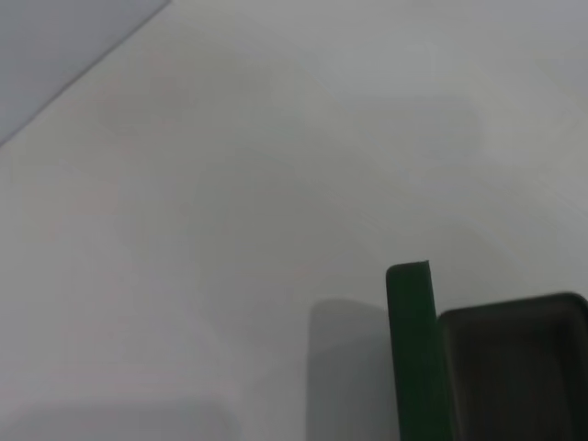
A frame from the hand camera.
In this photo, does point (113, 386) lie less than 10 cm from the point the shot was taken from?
no
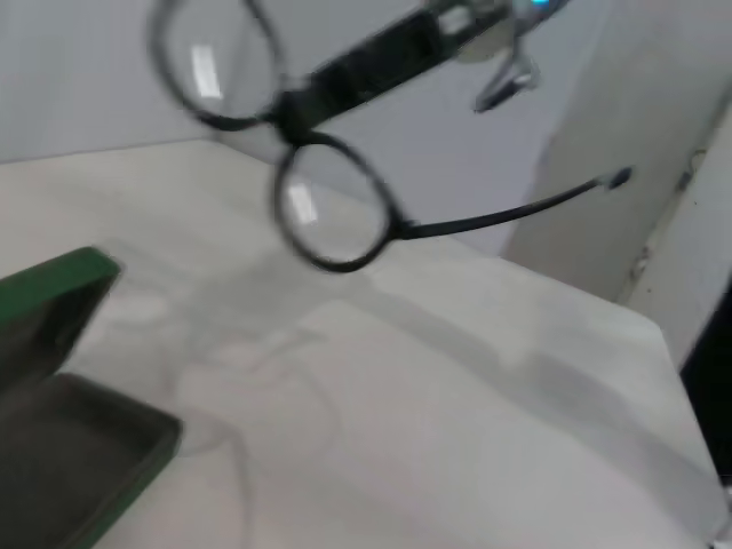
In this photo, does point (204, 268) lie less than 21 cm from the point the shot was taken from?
no
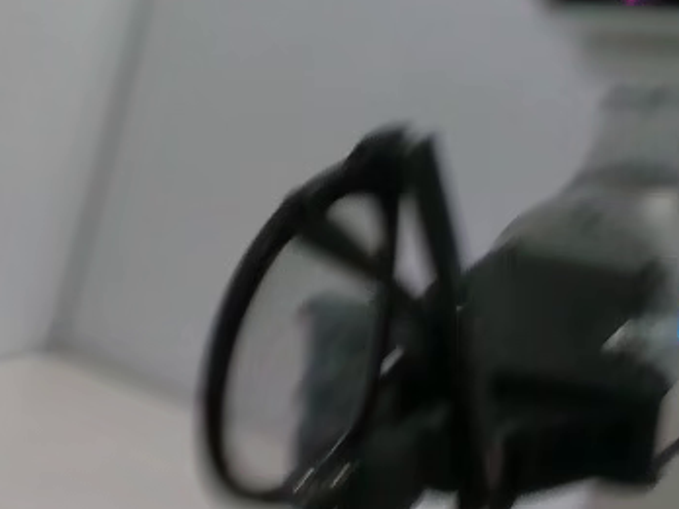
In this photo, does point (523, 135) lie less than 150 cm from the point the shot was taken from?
yes
